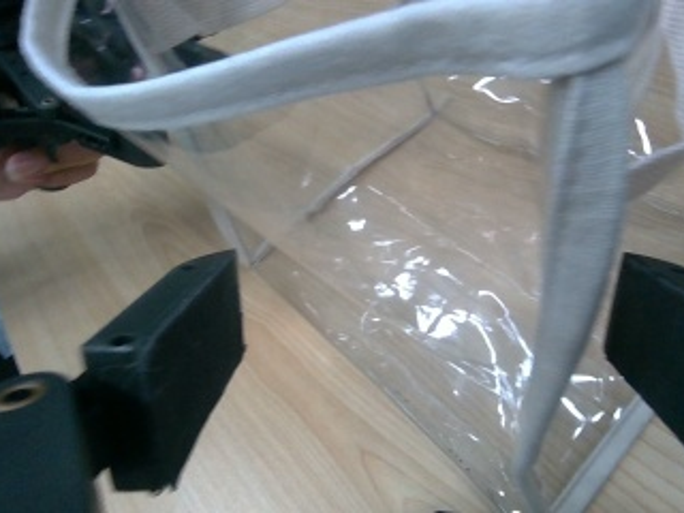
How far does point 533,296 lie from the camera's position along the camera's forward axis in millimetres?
256

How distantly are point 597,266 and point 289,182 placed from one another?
0.323 m

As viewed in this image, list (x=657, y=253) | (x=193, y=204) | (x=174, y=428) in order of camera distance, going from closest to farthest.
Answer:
(x=174, y=428)
(x=657, y=253)
(x=193, y=204)

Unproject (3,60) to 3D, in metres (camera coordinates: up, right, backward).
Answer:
(0.088, -0.151, -0.220)

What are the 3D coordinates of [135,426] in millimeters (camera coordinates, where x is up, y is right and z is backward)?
(-23, -28, -65)

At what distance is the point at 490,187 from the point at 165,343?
0.289 metres

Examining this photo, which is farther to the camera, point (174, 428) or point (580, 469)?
point (580, 469)

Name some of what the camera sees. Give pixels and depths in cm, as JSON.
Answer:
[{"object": "trim strip", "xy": [571, 266], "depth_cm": 8.4}]

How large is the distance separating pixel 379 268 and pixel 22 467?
25.7 centimetres

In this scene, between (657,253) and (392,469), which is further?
(657,253)

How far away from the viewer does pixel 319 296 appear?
0.301 metres

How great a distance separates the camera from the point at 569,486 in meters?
0.193

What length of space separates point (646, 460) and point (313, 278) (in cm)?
20.6

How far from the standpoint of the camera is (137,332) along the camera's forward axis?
0.067 m

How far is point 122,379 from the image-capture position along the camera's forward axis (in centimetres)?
6.4

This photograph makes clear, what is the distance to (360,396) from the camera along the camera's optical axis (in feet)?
0.814

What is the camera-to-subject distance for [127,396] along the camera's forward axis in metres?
0.064

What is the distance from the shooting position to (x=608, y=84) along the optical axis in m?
0.069
